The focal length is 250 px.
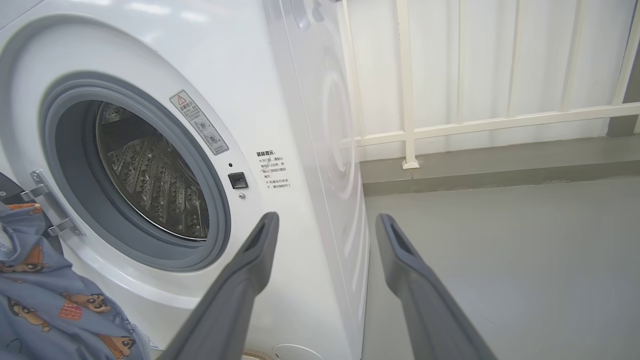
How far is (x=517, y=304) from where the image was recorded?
54.6cm

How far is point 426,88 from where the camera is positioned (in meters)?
0.968

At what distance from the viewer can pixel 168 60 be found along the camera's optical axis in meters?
0.243

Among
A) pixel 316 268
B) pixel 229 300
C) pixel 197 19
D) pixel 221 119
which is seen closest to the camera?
pixel 229 300

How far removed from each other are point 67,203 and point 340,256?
1.614 feet

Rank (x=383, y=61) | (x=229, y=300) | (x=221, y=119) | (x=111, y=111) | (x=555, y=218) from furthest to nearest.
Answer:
(x=383, y=61) → (x=555, y=218) → (x=111, y=111) → (x=221, y=119) → (x=229, y=300)

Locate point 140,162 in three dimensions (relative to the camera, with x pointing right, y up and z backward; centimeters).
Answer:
(-43.1, 4.7, -58.8)

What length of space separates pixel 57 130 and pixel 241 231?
0.318 meters

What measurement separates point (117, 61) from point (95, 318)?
28.4 centimetres

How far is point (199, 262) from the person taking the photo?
1.366ft

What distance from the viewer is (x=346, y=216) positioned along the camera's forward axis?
1.529 ft

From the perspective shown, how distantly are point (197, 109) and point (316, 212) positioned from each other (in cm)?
18.3

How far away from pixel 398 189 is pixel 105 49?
0.988 meters

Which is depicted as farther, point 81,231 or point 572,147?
point 572,147

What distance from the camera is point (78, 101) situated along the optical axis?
0.315 metres

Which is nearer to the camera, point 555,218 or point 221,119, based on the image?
point 221,119

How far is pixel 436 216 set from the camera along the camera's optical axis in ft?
2.912

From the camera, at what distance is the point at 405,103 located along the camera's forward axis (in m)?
0.952

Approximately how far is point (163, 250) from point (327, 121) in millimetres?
390

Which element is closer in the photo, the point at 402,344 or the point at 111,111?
the point at 111,111

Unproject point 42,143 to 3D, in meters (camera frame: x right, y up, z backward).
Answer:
(-0.434, 0.061, -0.367)

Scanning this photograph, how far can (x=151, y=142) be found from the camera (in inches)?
25.79

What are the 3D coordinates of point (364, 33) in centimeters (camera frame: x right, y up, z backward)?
(17.2, 55.7, -91.5)
